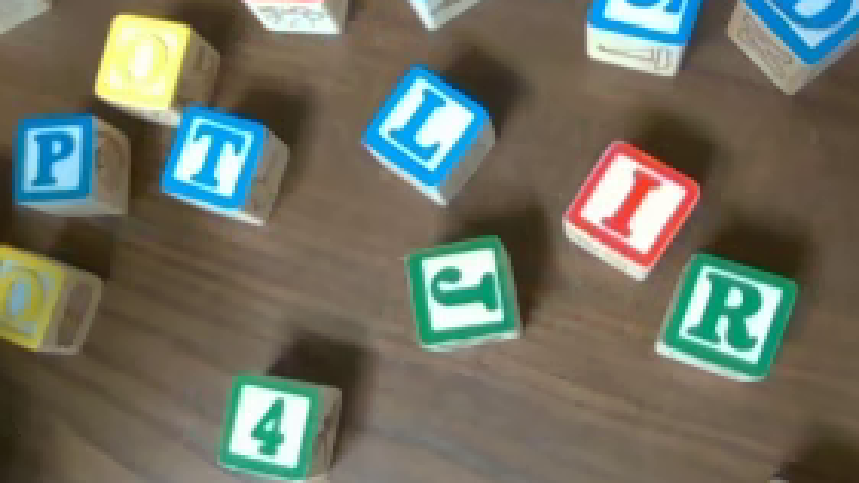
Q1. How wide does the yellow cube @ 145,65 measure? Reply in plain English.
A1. The true width of the yellow cube @ 145,65 is 1.6 inches.

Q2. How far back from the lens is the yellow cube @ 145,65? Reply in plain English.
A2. The yellow cube @ 145,65 sits 13.4 inches from the camera.

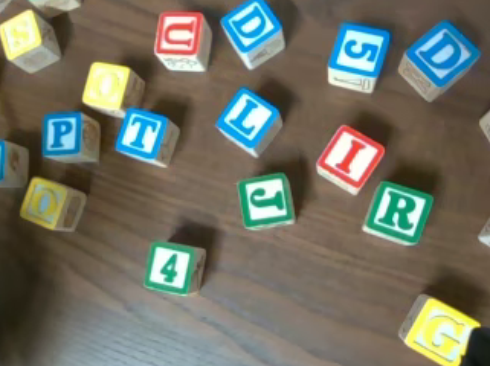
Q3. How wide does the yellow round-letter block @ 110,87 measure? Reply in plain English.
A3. The true width of the yellow round-letter block @ 110,87 is 1.6 inches.

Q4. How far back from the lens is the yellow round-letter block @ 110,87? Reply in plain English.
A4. The yellow round-letter block @ 110,87 sits 13.3 inches from the camera.

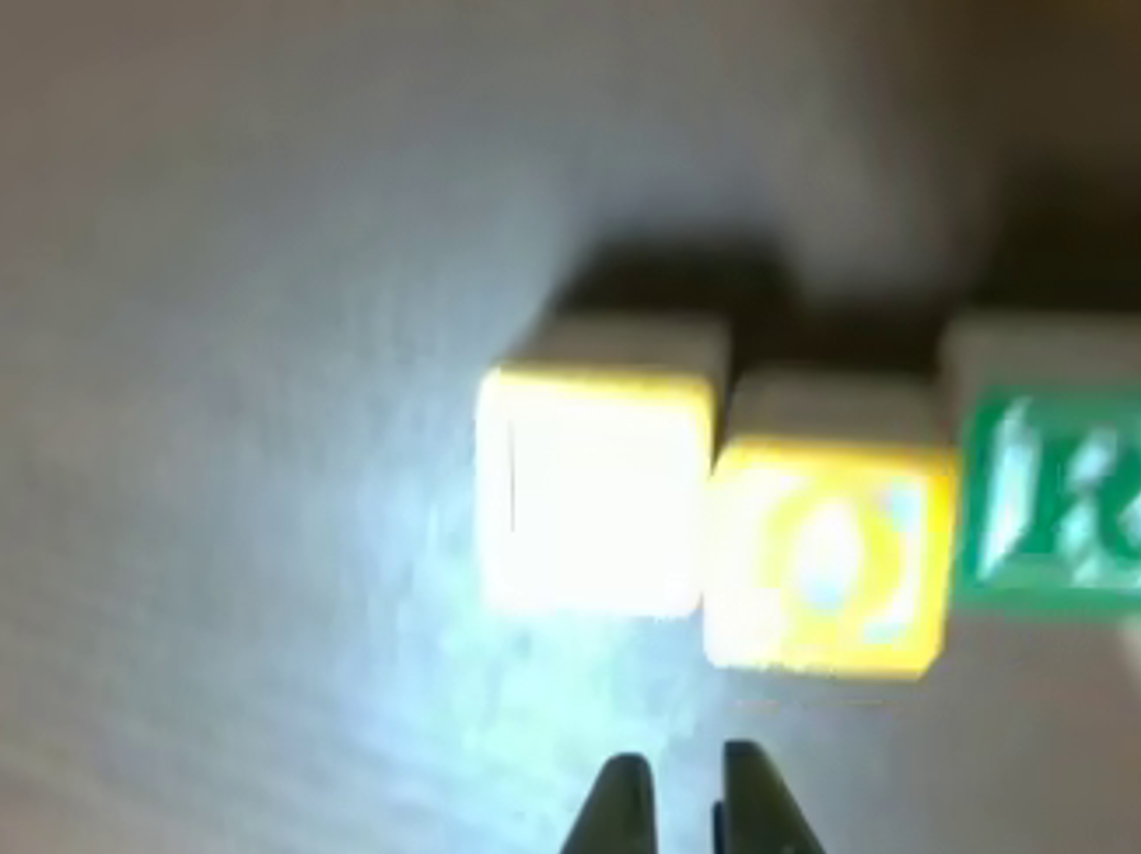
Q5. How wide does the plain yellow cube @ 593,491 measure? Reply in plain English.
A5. The true width of the plain yellow cube @ 593,491 is 1.2 inches.

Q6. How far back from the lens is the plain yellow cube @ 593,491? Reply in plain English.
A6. The plain yellow cube @ 593,491 sits 5.7 inches from the camera.

